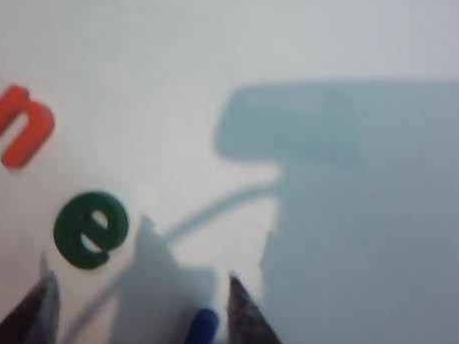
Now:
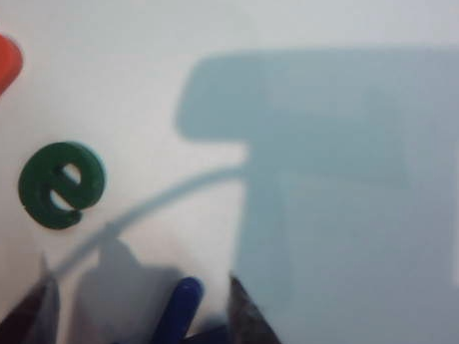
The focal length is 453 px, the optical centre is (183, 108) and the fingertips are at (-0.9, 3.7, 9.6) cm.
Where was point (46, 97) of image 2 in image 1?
[75, 152]
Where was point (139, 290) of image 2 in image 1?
[160, 323]
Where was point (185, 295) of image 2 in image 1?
[202, 326]
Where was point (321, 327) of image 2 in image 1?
out of view
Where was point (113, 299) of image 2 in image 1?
[138, 331]
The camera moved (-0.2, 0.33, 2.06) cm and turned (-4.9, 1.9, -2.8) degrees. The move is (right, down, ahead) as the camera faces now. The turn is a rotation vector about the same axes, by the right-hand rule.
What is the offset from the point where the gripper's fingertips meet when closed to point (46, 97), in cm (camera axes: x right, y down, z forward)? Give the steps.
Match in image 1: (75, 152)
Lens distortion: small
Without the rotation = (75, 152) rotated by (4.9, -1.9, 2.8) degrees = (58, 108)
Parallax in x = 58 - 46 = 12 px
Pixels from centre = 58 - 183 = -125 px
Depth = (focal length · move right - pixels from centre · move ahead) / parallax = (453 · (-0.2) - (-125) · 2.06) / 12 = (-90.6 - (-257.5)) / 12 = 166.9 / 12 = 13.9 cm
Right of the camera = (x - centre x) · depth / focal length = (46 - 183) · 13.9 / 453 = -4.2 cm
Down from the camera = (y - centre y) · depth / focal length = (97 - 108) · 13.9 / 453 = -0.3 cm
Offset = (right, down, depth) - fingertips = (-4.2, -0.3, 13.9) - (-0.9, 3.7, 9.6) = (-3.3, -4.0, 4.3) cm
Would closing now pinch that exact spot? no
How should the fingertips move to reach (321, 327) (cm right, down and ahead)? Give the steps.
Match in image 1: out of view, so can't triangulate
Depth ≈ 11.6 cm
Right of the camera = (x - centre x) · depth / focal length = (321 - 183) · 11.6 / 453 = 3.5 cm
Down from the camera = (y - centre y) · depth / focal length = (327 - 108) · 11.6 / 453 = 5.6 cm
Offset = (right, down, depth) - fingertips = (3.5, 5.6, 11.6) - (-0.9, 3.7, 9.6) = (4.4, 1.9, 2.0) cm
Would closing now pinch that exact spot? no
